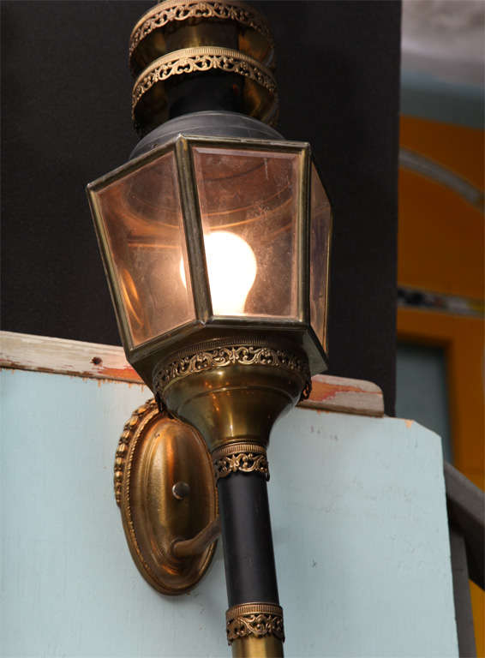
### How long is the lantern glass panel seen at (149, 248) in actual size in cm? Return JSON.
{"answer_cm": 13.5}

### Set the gripper width for the oval brass backplate: how wide is it in cm? Return JSON.
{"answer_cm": 8.8}

### how wide the brass lantern frame is in cm? Return JSON.
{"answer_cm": 17.8}

### The decorative brass filigree band seen at (230, 360) — real length in cm? Return JSON.
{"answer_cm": 11.7}

